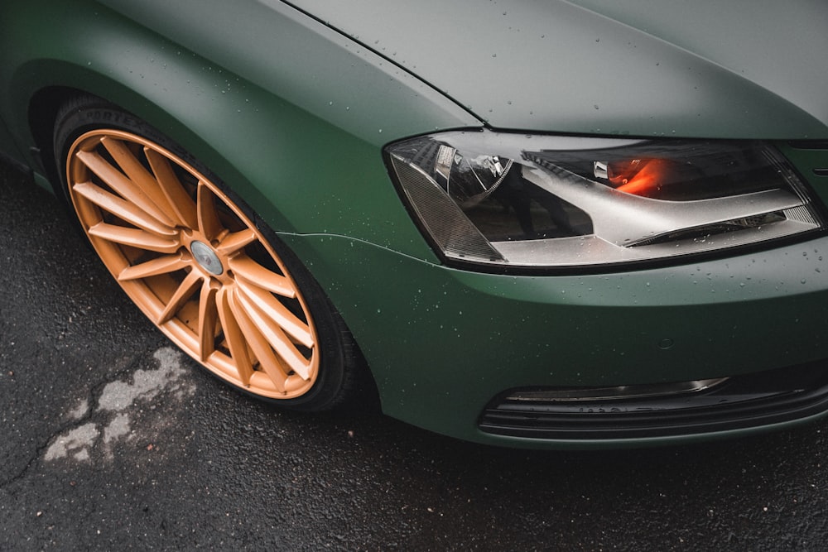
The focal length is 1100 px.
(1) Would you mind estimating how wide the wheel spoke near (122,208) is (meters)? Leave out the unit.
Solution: 0.03
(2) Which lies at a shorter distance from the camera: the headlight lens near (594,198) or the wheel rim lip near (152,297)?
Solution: headlight lens
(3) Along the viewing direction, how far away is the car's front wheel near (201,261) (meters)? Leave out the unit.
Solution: 1.66
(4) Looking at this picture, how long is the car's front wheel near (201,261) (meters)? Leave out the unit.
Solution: 0.60
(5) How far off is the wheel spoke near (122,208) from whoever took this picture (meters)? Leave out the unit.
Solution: 1.70
